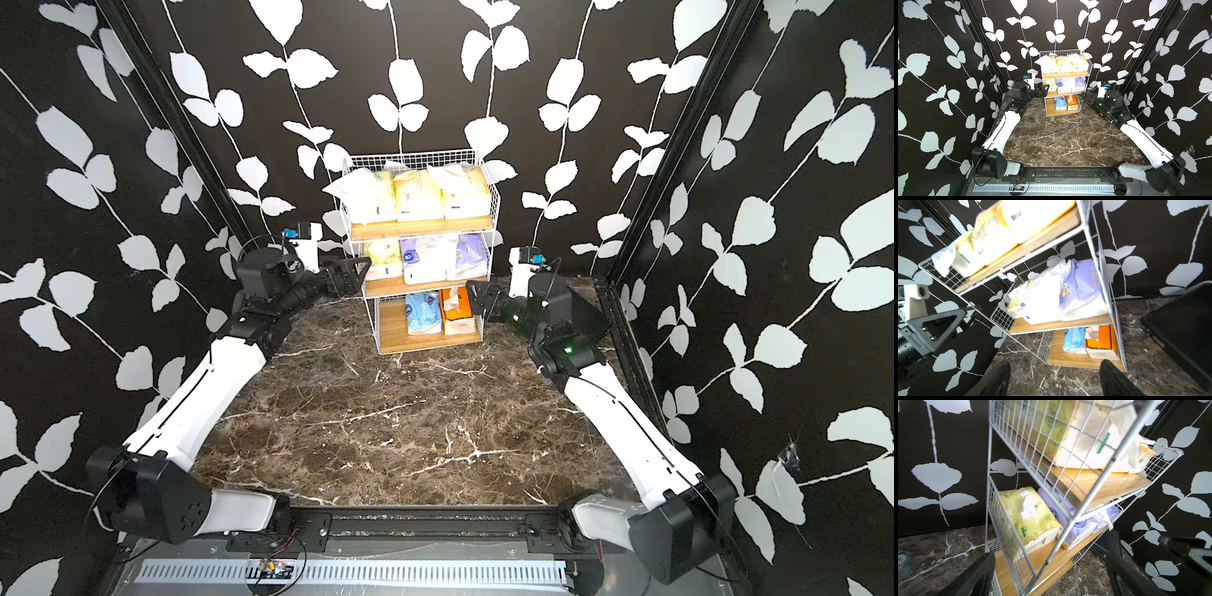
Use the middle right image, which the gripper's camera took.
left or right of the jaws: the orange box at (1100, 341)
right
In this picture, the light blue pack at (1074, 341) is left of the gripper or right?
right
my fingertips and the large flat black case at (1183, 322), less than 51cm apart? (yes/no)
Yes.
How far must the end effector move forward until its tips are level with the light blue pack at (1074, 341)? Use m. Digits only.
0.247
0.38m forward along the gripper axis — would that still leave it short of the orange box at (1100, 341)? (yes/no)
No.
